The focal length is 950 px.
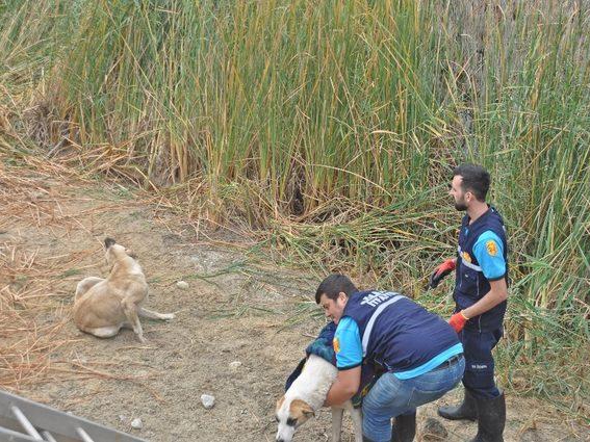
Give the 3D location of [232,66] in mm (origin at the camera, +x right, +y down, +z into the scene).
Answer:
(-524, -1301, 7990)

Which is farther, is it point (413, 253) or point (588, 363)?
point (413, 253)

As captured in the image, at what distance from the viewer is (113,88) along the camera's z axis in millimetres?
9296

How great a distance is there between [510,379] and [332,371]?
5.27 ft

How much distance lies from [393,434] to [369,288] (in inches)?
75.8

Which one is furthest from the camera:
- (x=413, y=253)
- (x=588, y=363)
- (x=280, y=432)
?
(x=413, y=253)

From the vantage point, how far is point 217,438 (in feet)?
18.3

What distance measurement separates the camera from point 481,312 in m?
5.12

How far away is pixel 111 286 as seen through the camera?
6368 millimetres

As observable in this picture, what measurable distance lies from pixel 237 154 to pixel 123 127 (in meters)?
1.74

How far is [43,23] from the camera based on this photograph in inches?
427

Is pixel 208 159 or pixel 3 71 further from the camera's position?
pixel 3 71

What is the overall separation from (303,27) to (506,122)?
1.96 m

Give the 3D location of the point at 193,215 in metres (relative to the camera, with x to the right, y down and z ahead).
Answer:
(-0.87, -0.04, 8.15)

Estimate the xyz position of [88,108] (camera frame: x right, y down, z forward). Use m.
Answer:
(-2.04, -1.11, 9.43)

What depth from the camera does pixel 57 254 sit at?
7.58m

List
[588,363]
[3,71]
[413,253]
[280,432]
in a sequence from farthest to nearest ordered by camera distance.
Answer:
1. [3,71]
2. [413,253]
3. [588,363]
4. [280,432]

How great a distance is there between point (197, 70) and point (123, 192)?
4.31 feet

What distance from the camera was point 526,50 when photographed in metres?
7.10

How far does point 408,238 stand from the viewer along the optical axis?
7.44 m

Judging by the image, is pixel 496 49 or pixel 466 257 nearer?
pixel 466 257

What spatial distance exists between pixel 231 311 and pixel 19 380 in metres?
1.66

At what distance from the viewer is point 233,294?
23.4ft
